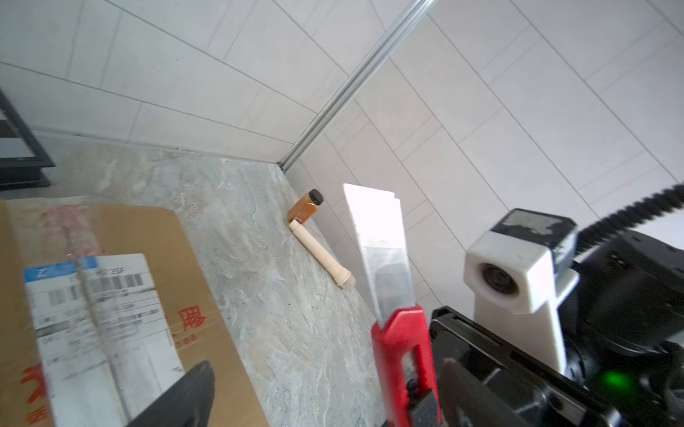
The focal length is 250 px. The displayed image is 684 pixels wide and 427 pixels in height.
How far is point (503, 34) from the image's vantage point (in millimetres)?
612

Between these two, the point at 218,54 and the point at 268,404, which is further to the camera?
the point at 218,54

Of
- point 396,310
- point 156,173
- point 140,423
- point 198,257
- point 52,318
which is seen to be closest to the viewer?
point 140,423

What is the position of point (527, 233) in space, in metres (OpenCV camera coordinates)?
(0.095, 0.010, 0.133)

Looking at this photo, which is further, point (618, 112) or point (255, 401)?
point (618, 112)

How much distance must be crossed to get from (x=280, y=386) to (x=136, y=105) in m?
0.519

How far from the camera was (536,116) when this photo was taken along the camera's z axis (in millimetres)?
599

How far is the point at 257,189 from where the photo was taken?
0.659 m

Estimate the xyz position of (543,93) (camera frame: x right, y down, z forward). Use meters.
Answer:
(0.437, -0.241, 0.591)

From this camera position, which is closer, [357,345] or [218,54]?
[218,54]

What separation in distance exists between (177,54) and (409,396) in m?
0.537

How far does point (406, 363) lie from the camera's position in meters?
0.105

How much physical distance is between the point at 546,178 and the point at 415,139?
305 mm

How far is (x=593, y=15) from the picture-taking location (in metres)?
0.555

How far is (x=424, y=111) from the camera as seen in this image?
693mm

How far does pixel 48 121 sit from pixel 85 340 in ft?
1.298

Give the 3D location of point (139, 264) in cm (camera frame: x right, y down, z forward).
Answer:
(-19.2, 4.5, 22.0)

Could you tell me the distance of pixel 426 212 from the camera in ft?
2.341

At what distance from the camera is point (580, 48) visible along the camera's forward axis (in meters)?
0.564

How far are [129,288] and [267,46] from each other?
0.477 m

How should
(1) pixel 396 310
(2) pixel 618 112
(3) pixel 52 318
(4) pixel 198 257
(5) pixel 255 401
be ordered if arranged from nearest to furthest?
(1) pixel 396 310
(3) pixel 52 318
(5) pixel 255 401
(4) pixel 198 257
(2) pixel 618 112

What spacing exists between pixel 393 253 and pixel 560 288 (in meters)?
0.110

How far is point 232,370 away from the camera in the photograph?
0.227 meters
